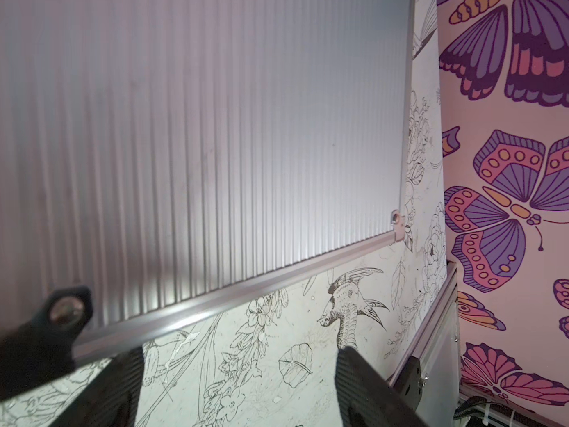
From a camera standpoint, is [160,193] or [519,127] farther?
[519,127]

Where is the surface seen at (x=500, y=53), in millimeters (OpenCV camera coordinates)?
(279, -197, 406)

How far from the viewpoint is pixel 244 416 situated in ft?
0.621

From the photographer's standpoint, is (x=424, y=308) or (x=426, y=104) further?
(x=424, y=308)

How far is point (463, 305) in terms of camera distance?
576 mm

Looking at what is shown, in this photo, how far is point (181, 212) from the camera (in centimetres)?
7.4

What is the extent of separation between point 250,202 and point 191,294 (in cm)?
3.3

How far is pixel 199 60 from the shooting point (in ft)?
0.245

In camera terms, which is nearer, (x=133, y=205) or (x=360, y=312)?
(x=133, y=205)

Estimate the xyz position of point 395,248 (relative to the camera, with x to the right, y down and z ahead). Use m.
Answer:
(0.127, 0.038, 0.353)

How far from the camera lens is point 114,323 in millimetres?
63

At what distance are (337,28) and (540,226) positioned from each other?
1.576 feet

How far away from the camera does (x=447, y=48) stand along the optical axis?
43.4 cm

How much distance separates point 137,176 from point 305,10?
8.8 cm

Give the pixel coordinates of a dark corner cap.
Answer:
[40,344]

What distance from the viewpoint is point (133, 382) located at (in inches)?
3.32

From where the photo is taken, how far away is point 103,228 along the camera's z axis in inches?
2.33

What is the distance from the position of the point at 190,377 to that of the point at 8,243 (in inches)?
5.37
